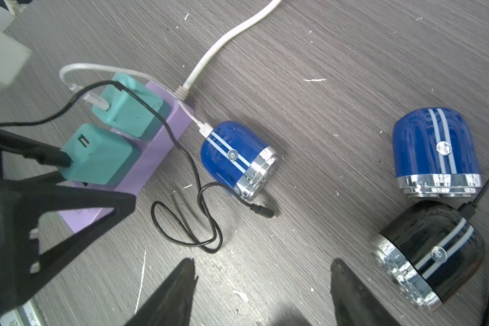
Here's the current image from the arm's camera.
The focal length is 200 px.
Could you estimate how far the purple power strip is from the fingertips of the gripper, in centimetres? Roughly is fine. Digits only.
=> 18
Which vertical adjustment, up or down in the camera picture, aims the jaws straight at the blue cylinder near 436,162?
=> up
How much approach distance remains between the fingertips and the teal adapter near 102,154, in centimetres? Roughly is fine. Digits only.
=> 9
the move, not forward, that aims the claw at the teal adapter near 102,154, in centimetres? Roughly is fine. Digits only. Count right and down as positive.
=> (-14, -1)
